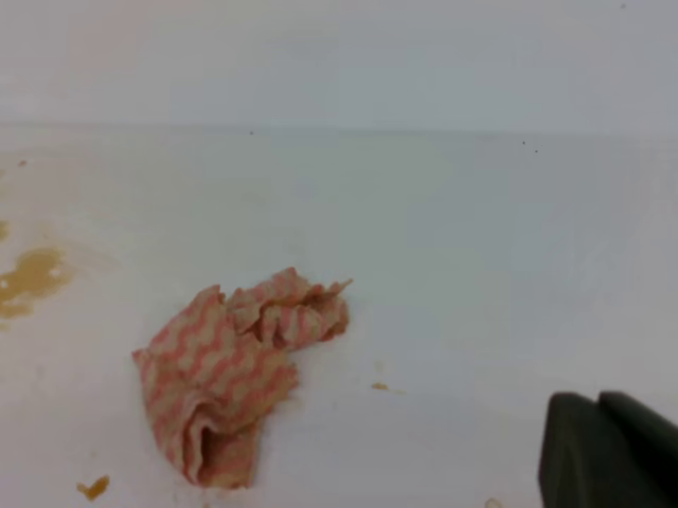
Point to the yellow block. can't see any yellow block
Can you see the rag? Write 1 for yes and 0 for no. 1
